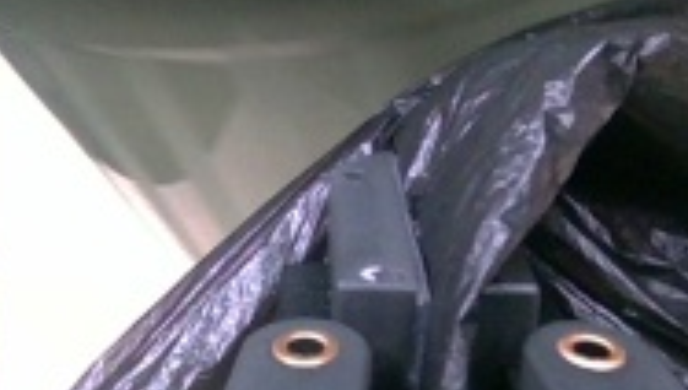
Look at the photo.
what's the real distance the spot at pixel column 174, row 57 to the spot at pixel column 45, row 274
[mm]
206

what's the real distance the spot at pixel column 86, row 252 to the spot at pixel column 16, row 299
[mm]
32

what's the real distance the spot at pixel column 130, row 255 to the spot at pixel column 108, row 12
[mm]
198

